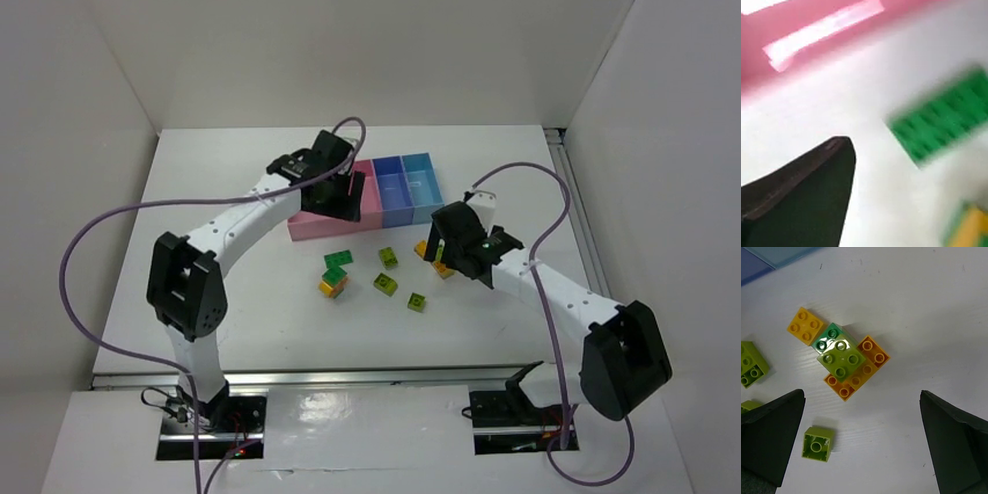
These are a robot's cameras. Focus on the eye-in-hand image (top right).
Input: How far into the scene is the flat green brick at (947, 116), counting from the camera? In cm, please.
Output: 28.0 centimeters
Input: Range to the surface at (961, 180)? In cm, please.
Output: 29.8 centimeters
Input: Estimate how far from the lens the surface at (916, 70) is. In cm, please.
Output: 27.8 centimeters
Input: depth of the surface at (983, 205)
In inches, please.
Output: 11.9 inches
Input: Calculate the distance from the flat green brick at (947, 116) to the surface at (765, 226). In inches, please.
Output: 7.7 inches
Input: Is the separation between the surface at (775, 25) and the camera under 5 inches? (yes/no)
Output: no
